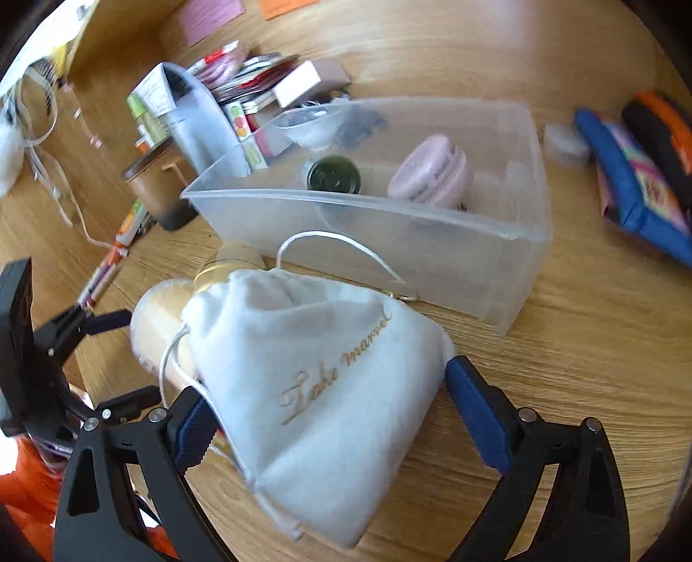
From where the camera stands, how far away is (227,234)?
0.734ft

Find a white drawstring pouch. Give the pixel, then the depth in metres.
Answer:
(320, 389), 0.085 metres

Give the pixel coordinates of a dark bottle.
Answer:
[333,174]

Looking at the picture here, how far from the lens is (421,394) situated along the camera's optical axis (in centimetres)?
9.3

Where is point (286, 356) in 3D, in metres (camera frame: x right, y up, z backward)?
(-0.018, -0.023, -0.085)

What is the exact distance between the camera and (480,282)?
113 mm

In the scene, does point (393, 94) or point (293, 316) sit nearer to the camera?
point (293, 316)

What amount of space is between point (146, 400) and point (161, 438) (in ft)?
0.411

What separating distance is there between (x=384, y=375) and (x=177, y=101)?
431 millimetres

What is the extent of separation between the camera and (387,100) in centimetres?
19.5

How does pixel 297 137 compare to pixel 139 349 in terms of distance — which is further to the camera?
pixel 297 137

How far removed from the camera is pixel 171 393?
6.46 inches

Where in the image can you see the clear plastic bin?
(389,207)

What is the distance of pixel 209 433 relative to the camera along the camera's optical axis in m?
0.078

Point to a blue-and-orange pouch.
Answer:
(636, 172)

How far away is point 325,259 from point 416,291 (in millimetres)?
62

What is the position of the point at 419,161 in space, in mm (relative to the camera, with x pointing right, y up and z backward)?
(47, 77, -144)

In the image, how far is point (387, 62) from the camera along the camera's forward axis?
24.6 cm

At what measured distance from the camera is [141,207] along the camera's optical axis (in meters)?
0.343

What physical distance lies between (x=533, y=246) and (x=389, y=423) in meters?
0.080

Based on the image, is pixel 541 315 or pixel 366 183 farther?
pixel 366 183

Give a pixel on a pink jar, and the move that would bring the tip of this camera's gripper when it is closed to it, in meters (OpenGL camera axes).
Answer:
(430, 171), offset (0.050, 0.105, -0.011)
